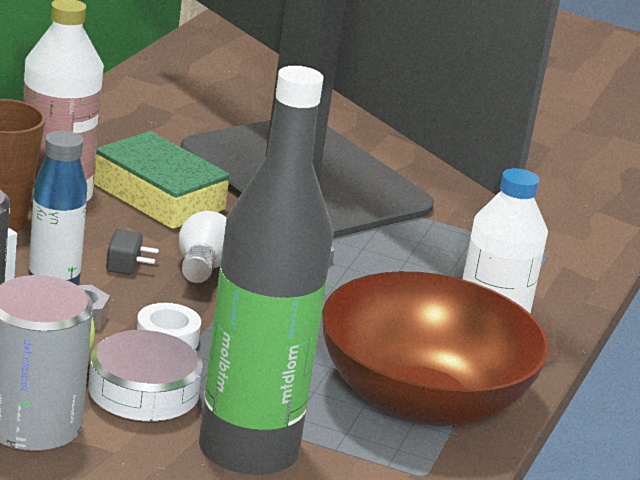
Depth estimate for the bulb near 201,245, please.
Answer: Approximately 156 cm.
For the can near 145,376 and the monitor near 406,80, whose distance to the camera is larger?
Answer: Farther: the monitor
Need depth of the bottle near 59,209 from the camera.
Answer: That's 149 cm.
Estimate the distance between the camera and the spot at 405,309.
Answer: That's 152 cm.
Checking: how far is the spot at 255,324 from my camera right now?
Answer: Its depth is about 128 cm.
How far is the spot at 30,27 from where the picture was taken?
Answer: I'd say 216 cm.
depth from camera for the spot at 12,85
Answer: 216 cm from the camera.
